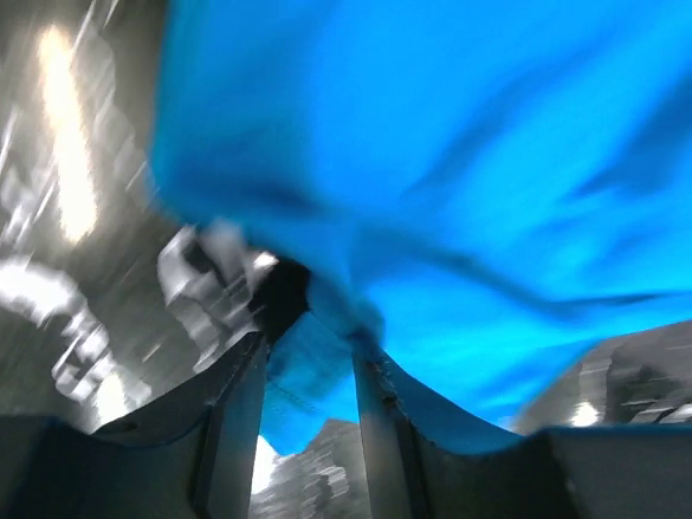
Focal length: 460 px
approach-axis distance from the gripper tips to the blue material = 4 cm
sideways move to the blue material = right: 5 cm
